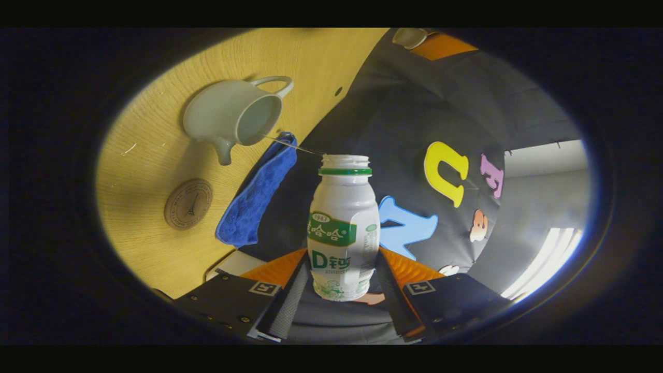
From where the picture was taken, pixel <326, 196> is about 10.8 centimetres away.
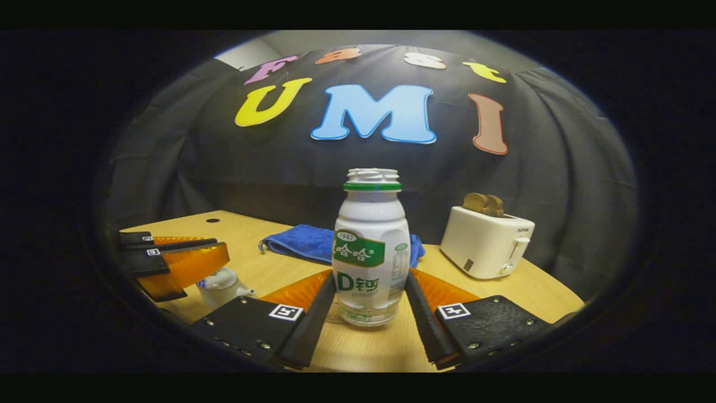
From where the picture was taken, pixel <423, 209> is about 47.0 centimetres away.
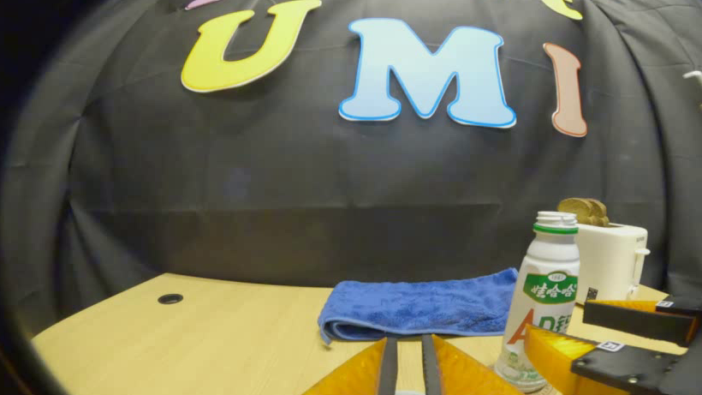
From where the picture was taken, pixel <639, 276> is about 28.4 centimetres away.
